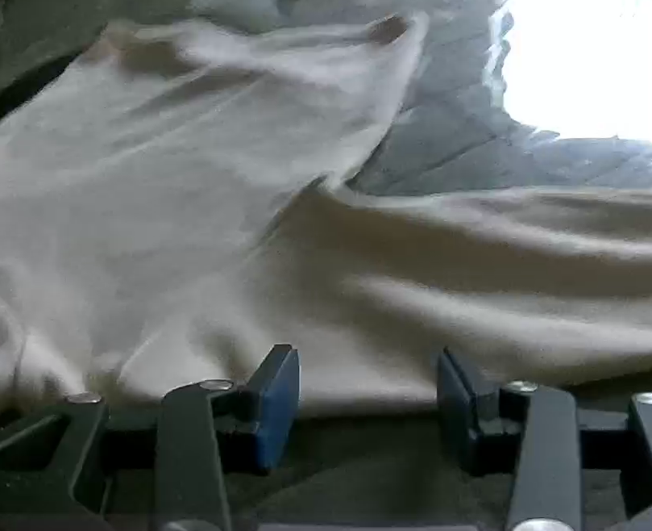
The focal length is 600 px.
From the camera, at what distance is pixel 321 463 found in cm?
16.8

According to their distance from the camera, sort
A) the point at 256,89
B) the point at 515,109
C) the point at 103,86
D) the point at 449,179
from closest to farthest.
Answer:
1. the point at 449,179
2. the point at 515,109
3. the point at 256,89
4. the point at 103,86

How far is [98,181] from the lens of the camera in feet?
0.964

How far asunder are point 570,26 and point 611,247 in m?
0.254

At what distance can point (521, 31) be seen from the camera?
0.377 meters

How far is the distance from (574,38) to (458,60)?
92 millimetres

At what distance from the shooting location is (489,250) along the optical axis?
202 millimetres

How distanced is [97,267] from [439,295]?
0.138 meters

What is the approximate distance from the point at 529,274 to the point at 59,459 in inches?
6.43

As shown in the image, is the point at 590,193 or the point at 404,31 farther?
the point at 404,31

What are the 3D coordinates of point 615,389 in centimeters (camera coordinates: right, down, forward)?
(8.7, 3.9, 16.5)

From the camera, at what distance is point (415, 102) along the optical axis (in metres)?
0.318

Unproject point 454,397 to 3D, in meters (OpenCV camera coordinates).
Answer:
(0.024, 0.025, 0.110)

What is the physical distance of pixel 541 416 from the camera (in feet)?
0.279

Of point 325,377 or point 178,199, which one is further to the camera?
point 178,199

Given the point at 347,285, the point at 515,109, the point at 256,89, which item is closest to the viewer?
the point at 347,285

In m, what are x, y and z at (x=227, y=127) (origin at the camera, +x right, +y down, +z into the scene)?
(-0.053, -0.072, 0.309)

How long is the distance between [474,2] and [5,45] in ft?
1.601

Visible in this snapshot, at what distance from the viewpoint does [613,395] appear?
0.536 feet

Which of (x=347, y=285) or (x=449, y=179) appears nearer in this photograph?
(x=347, y=285)

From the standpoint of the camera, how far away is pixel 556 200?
8.65 inches

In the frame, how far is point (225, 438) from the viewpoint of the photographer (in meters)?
0.091

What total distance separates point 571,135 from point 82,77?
0.350 m
